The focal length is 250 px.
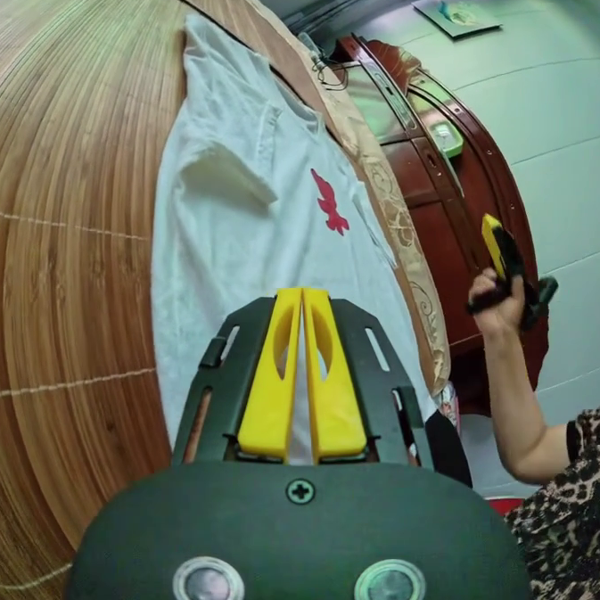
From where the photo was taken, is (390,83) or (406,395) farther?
(390,83)

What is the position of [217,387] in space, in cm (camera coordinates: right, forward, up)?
(-2.6, 7.4, -2.8)

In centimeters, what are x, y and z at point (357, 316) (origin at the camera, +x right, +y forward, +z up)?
(2.4, 10.3, -0.7)

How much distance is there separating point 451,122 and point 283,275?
1.679 meters

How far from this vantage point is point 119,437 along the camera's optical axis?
88 millimetres

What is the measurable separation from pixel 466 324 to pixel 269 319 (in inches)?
47.53

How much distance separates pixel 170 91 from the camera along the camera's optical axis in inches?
6.62

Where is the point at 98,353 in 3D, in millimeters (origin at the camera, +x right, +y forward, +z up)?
(-94, 93, -25)

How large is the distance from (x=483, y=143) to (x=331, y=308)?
67.34 inches

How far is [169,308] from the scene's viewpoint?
0.424ft

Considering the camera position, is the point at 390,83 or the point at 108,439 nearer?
the point at 108,439

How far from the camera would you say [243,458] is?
2.42 inches

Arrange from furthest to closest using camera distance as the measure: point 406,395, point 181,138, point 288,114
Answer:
point 288,114 > point 181,138 > point 406,395

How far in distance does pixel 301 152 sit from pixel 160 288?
14.19 inches

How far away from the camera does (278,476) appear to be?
0.162 ft

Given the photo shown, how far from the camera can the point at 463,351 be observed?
3.300ft

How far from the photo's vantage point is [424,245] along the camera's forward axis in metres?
1.076

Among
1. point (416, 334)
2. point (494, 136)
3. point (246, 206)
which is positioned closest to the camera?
point (246, 206)

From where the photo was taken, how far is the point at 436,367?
898 millimetres

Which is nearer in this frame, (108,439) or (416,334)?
(108,439)

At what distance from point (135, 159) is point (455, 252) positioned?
1.252 metres

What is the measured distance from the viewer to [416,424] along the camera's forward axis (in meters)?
0.066

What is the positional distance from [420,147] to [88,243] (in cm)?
149.0
